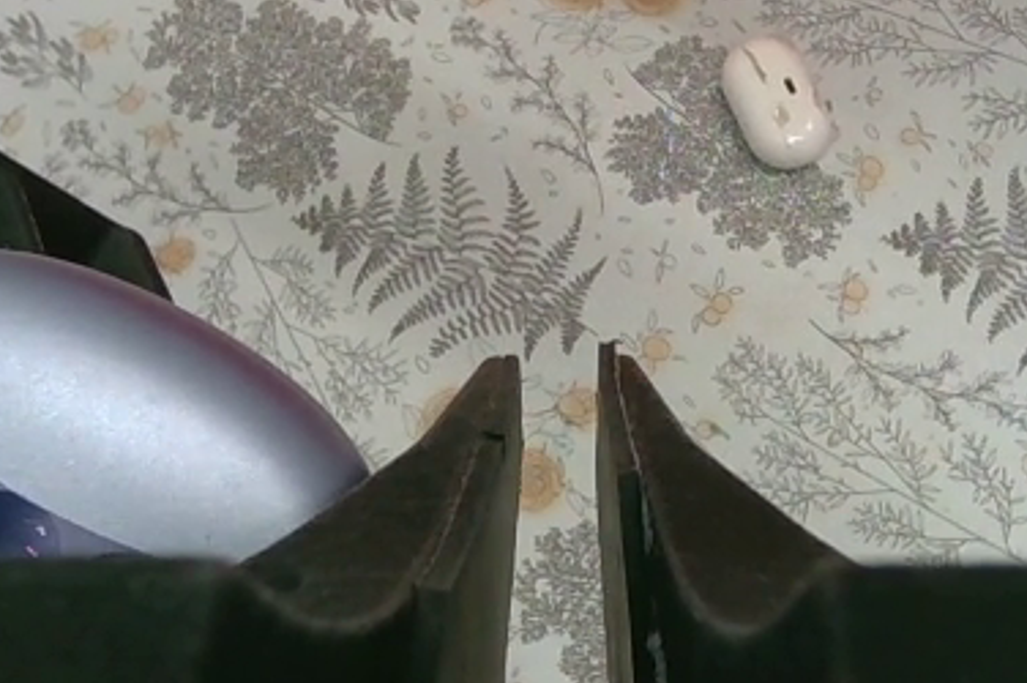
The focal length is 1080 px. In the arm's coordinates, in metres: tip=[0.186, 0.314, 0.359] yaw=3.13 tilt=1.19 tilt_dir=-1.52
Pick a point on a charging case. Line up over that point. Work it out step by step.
Charging case: pixel (28, 408)
Where the gripper would land: (687, 524)
Gap right in the picture ≈ -0.035 m
Gap up in the picture ≈ -0.013 m, after correcting for the viewing angle (in raw pixels, the point is above the landing spot)
Picture right, in the arm's axes = (cos(yaw), sin(yaw)) = (cos(3.13), sin(3.13)) = (-1.000, 0.012)
Picture up, in the arm's axes = (-sin(yaw), cos(yaw)) = (-0.012, -1.000)
Move = gap right × picture right + gap up × picture up = -0.035 × (-1.000, 0.012) + (-0.013) × (-0.012, -1.000) = (0.035, 0.013) m
New position = tip + move = (0.186, 0.314) + (0.035, 0.013) = (0.221, 0.327) m
Length of the move = √(0.035² + 0.013²) = 0.037 m
Lined up to begin with (within 0.02 m)? 0.037 ≥ 0.02, so no
